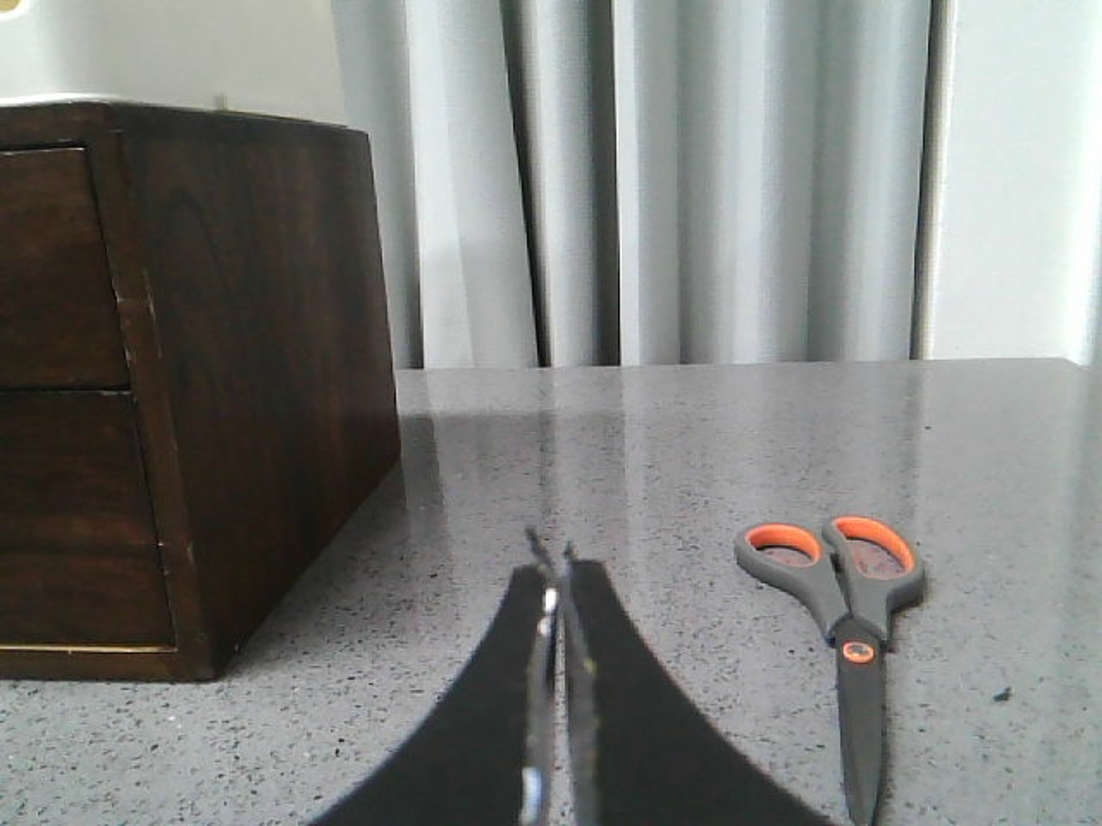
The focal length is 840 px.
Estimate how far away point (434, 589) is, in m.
0.380
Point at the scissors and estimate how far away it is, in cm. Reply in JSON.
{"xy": [849, 604], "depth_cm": 33.8}
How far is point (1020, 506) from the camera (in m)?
0.436
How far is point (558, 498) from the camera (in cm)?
47.7
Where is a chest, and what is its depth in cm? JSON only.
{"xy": [260, 379], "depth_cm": 35.3}
